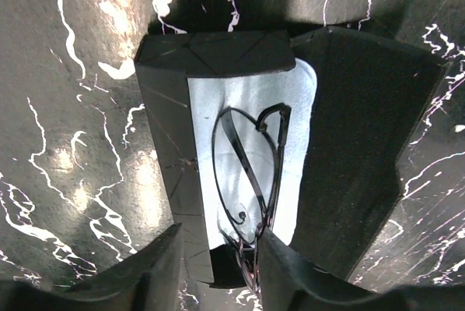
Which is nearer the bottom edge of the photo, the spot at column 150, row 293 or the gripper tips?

The spot at column 150, row 293

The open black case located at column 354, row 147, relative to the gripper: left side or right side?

Right

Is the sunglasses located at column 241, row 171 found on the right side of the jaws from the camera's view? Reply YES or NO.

YES

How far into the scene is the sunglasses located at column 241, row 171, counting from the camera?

16.1 centimeters

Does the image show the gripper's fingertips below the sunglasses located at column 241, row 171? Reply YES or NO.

YES

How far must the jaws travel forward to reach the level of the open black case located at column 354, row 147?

2.0 centimeters

